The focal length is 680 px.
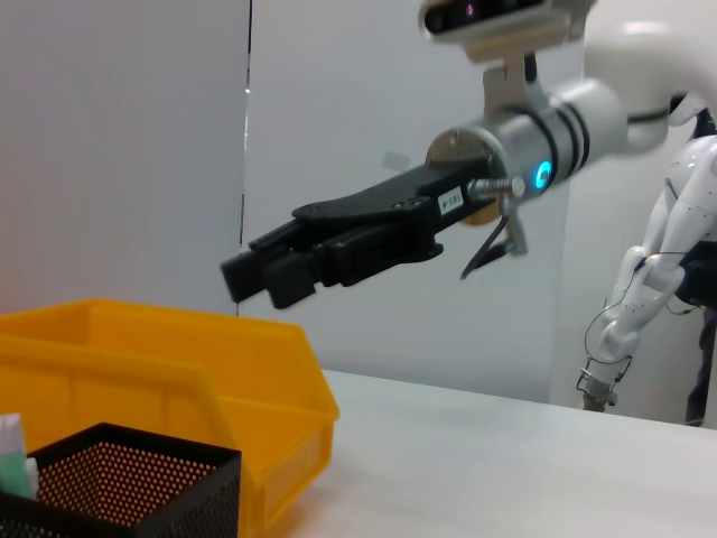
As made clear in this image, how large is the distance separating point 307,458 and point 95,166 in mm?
334

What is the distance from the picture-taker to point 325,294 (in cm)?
86.1

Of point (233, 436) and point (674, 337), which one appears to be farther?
point (674, 337)

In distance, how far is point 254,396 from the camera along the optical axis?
1.649 ft

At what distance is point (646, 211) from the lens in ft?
7.673

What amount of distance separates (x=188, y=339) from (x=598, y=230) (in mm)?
2120

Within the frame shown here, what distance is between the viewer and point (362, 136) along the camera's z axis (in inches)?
32.54

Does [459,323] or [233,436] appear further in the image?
[459,323]

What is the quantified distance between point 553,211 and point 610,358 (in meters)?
1.194

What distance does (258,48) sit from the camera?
847 millimetres

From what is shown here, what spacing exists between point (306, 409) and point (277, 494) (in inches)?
3.67

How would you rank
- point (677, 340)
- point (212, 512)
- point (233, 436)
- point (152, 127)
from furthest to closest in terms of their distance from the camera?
point (677, 340), point (152, 127), point (233, 436), point (212, 512)

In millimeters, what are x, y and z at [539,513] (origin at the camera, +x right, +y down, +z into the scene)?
(134, 172, 490)

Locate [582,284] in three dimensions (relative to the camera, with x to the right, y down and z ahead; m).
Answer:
(0.812, 0.042, 2.417)

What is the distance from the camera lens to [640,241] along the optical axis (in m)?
2.355

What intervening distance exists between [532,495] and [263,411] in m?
0.212

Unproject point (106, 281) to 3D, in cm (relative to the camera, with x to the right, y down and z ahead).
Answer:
(-22.8, 0.9, 64.1)

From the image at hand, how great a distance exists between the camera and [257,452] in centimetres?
48.7

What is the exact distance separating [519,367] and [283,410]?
402mm

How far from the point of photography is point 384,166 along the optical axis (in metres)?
0.823

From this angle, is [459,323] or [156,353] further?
[459,323]

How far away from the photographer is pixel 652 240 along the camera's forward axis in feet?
6.094

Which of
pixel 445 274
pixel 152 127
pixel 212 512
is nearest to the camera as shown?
pixel 212 512
